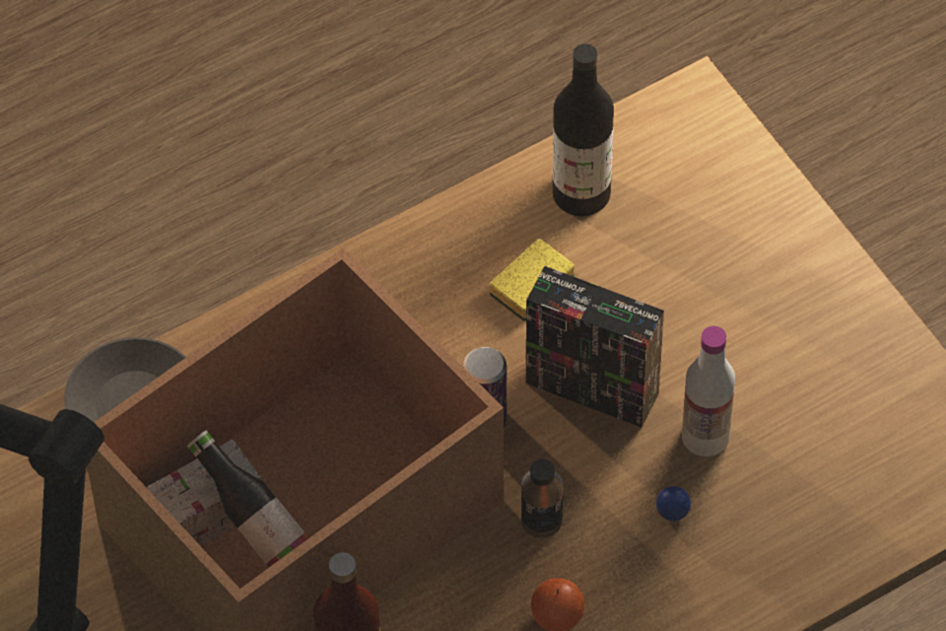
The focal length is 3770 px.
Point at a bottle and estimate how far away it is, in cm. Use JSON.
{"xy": [709, 396], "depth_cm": 456.4}
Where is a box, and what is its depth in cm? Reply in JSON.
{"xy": [593, 346], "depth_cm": 459.7}
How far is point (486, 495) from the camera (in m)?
4.604
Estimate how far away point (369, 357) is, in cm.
470.8
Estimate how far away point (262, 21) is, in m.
6.021
